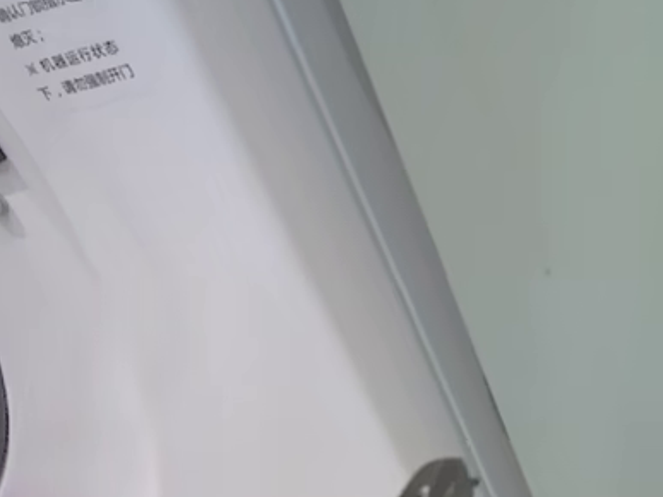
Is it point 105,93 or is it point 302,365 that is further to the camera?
point 302,365

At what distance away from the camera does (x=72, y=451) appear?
376mm

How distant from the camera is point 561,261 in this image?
0.814ft

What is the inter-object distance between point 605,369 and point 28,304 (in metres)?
0.202

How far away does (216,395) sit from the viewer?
310mm

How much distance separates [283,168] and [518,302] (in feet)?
0.257

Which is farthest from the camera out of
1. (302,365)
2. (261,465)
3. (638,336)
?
(261,465)

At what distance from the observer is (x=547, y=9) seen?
215 millimetres

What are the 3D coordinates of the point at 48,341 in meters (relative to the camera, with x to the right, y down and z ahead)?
(-0.096, 0.035, 0.346)

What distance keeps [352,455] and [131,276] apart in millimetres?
91

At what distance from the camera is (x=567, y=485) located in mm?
292

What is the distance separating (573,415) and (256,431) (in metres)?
0.111

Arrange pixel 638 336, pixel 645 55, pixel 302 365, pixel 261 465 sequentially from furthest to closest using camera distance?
pixel 261 465
pixel 302 365
pixel 638 336
pixel 645 55

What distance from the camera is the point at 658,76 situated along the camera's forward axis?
0.212 m

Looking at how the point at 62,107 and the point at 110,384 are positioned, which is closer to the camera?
the point at 62,107

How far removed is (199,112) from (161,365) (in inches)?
3.76

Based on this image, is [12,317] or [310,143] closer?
[310,143]

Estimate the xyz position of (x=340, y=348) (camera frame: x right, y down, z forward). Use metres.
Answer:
(0.003, 0.033, 0.285)

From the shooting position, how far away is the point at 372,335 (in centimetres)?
28.9

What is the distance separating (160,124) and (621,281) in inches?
5.34

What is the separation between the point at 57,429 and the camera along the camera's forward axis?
37.1cm

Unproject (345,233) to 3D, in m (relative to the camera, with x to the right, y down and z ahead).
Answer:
(0.005, -0.004, 0.277)

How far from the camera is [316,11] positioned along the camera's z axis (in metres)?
0.250
